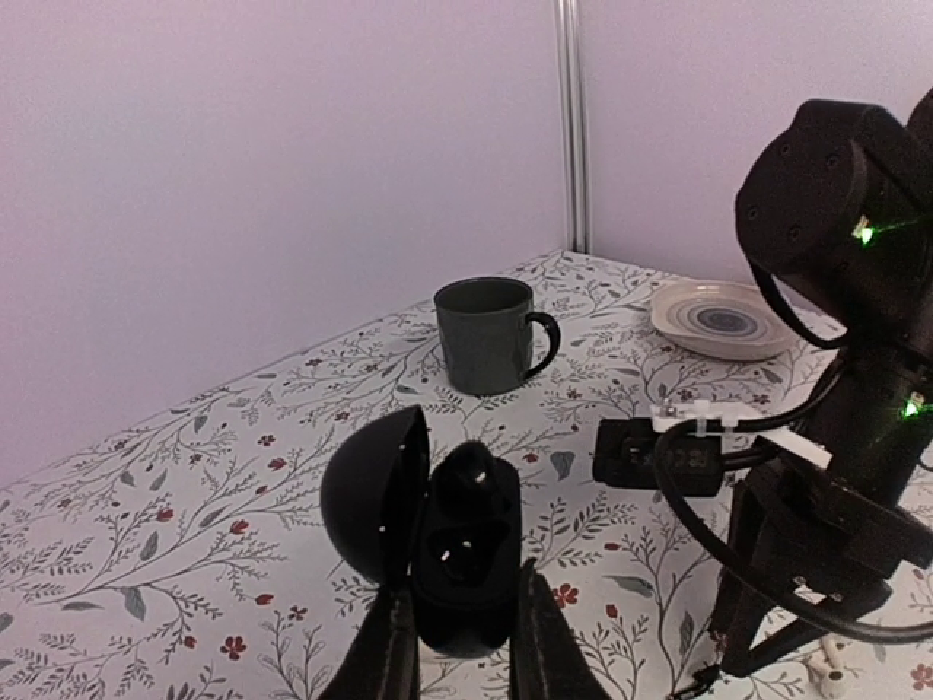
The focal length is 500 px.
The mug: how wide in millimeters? 105 millimeters
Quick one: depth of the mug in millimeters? 412 millimeters
